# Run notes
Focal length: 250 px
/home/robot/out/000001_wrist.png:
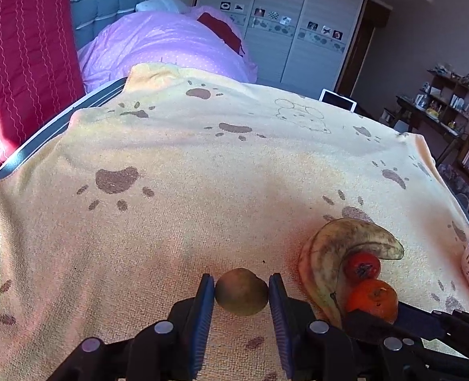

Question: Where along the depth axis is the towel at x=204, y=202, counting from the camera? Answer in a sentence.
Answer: In this image, the depth of the towel at x=204, y=202 is roughly 20.3 cm.

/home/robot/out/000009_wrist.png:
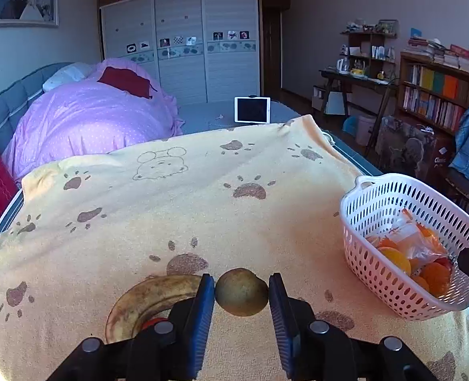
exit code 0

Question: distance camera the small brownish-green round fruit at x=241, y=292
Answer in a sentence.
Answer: The small brownish-green round fruit at x=241, y=292 has a depth from the camera of 11.7 cm.

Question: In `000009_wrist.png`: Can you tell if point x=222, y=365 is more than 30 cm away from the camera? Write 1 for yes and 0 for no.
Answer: 0

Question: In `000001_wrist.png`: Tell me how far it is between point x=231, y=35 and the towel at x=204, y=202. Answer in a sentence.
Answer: In the real scene, point x=231, y=35 and the towel at x=204, y=202 are separated by 191.2 cm, point to point.

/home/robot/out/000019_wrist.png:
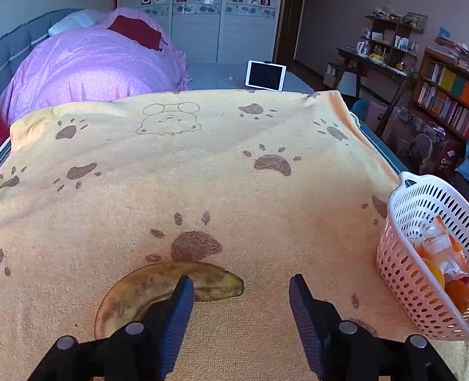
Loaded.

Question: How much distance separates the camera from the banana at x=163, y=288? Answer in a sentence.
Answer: The z-distance from the camera to the banana at x=163, y=288 is 15.4 cm.

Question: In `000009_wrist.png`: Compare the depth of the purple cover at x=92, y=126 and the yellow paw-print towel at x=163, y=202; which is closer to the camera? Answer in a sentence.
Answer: Between the purple cover at x=92, y=126 and the yellow paw-print towel at x=163, y=202, the one that comes first in depth is the yellow paw-print towel.

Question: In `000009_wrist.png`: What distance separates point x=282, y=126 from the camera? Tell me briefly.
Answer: The depth of point x=282, y=126 is 53.3 cm.

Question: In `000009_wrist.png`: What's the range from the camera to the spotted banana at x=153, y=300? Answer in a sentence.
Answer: The distance between the camera and the spotted banana at x=153, y=300 comes out to 19.0 cm.

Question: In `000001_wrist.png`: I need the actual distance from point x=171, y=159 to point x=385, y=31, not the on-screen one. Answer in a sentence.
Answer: The actual distance between point x=171, y=159 and point x=385, y=31 is close to 561.0 cm.

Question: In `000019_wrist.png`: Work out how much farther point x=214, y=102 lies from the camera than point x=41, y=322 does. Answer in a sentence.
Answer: The additional distance from the camera to point x=214, y=102, beyond point x=41, y=322, is 28.8 cm.

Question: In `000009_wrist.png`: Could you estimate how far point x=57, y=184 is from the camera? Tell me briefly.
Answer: Measured from the camera, point x=57, y=184 is 39.9 cm away.

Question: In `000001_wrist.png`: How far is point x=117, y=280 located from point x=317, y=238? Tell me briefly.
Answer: The estimated distance from point x=317, y=238 to point x=117, y=280 is 13.8 cm.

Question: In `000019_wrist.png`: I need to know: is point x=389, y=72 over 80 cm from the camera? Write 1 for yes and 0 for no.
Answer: 1

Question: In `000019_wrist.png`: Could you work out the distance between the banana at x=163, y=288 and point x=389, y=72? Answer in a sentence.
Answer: In the real scene, the banana at x=163, y=288 and point x=389, y=72 are separated by 251.5 cm, point to point.

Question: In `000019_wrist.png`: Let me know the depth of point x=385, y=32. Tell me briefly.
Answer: Point x=385, y=32 lies at roughly 211.4 cm from the camera.

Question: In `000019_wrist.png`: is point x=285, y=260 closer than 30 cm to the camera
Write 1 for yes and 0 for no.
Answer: 1

